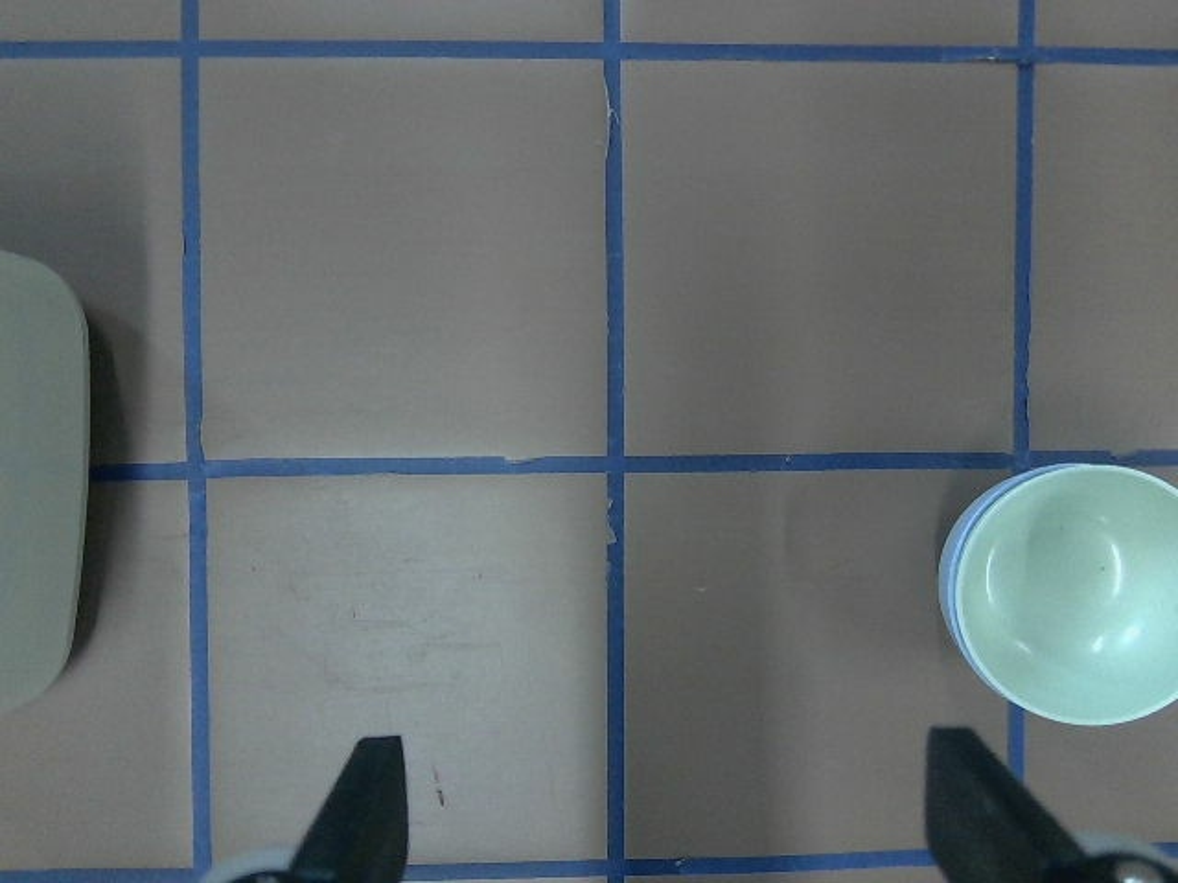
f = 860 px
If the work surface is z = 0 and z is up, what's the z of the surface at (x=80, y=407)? 2.7cm
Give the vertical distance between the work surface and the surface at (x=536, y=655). 0.0cm
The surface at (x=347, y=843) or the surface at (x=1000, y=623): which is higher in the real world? The surface at (x=347, y=843)
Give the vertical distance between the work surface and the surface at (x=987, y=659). 3.7cm
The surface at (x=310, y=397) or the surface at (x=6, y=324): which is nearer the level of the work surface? The surface at (x=310, y=397)
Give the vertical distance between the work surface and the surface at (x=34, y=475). 4.8cm
